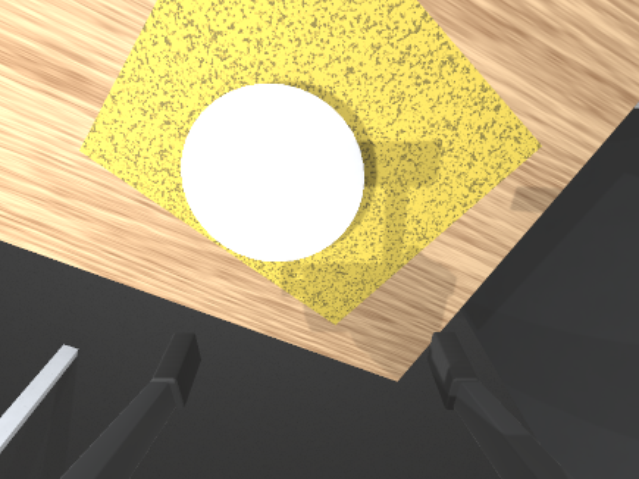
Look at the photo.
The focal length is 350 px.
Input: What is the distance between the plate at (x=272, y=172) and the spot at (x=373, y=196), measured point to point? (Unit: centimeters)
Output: 10.3
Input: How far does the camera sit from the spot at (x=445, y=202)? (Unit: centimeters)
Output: 35.5
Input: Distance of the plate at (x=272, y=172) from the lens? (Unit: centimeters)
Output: 33.2
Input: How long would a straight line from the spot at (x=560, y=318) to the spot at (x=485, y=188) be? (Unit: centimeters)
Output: 36.4
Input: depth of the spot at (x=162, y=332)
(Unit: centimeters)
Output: 134.6
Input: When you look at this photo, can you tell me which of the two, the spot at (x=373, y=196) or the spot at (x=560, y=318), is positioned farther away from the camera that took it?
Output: spot at (x=560, y=318)
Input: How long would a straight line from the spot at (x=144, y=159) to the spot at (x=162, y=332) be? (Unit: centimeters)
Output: 120.1
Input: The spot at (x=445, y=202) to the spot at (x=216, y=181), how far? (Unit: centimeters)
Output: 22.7
